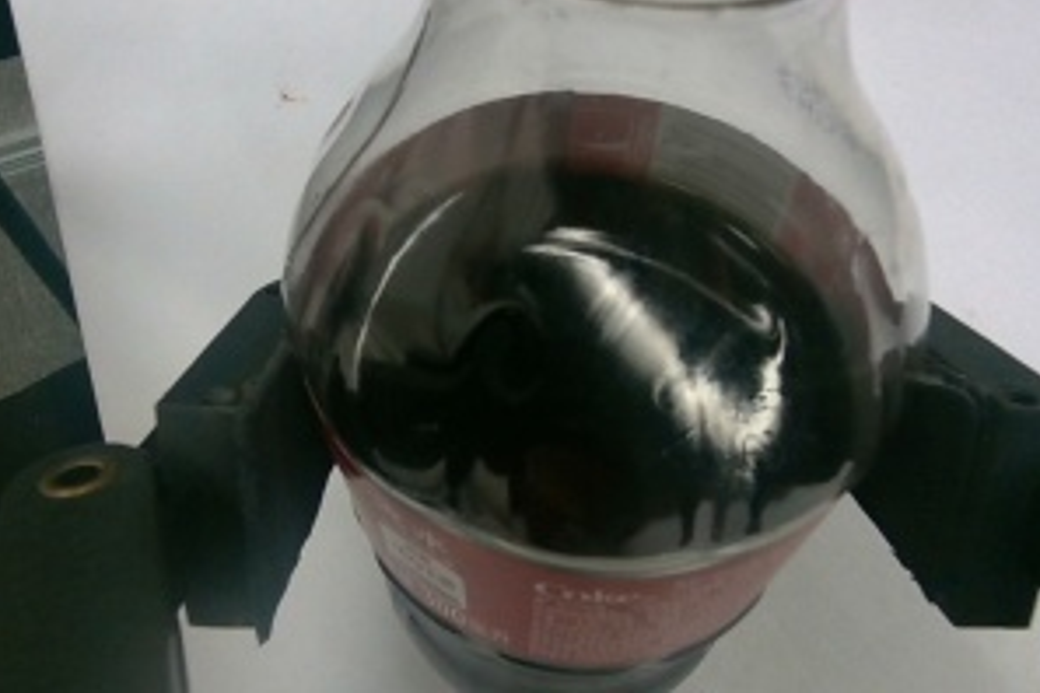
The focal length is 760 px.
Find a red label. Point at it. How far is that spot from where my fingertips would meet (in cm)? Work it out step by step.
Where the fingertips would meet: at (566, 316), depth: about 11.2 cm
Red label: at (555, 614), depth: about 7.6 cm
Ahead = object depth - fingertip depth = 7.6 - 11.2 = -3.6 cm
Right of the fingertips: about -0.4 cm
Down from the fingertips: about 2.8 cm
Distance = sqrt(ahead^2 + right^2 + down^2) = sqrt((-3.6)^2 + (-0.4)^2 + 2.8^2) = 4.6 cm
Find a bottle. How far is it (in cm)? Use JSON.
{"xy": [604, 281], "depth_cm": 6.7}
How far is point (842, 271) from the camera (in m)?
0.071
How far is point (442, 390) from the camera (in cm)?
7.0
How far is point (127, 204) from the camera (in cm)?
24.4
